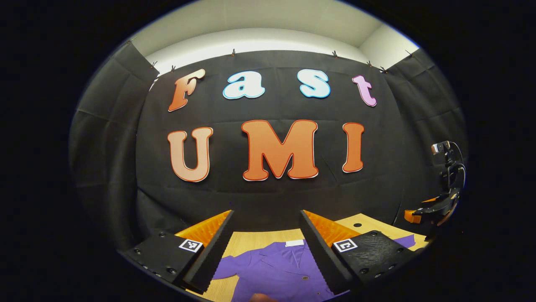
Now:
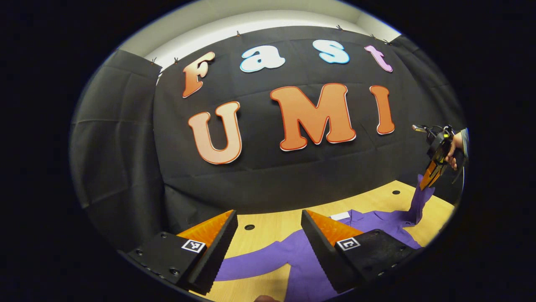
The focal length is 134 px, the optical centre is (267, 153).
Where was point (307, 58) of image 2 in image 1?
[286, 90]
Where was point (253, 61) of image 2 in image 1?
[236, 88]
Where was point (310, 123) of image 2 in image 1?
[273, 158]
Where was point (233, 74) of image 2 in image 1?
[216, 98]
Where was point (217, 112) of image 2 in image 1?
[192, 134]
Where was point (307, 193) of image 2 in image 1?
[265, 220]
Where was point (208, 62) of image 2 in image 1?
[197, 80]
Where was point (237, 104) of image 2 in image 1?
[210, 130]
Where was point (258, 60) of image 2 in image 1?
[241, 87]
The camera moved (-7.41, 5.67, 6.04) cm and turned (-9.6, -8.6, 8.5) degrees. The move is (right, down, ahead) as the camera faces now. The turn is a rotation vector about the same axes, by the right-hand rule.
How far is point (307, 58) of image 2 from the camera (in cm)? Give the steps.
In image 1: (286, 90)
Lens distortion: too large to triangulate
Depth by eye ≈ 50.6 cm
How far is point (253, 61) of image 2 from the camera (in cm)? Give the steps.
In image 1: (236, 88)
Lens distortion: too large to triangulate
Depth by eye ≈ 54.7 cm
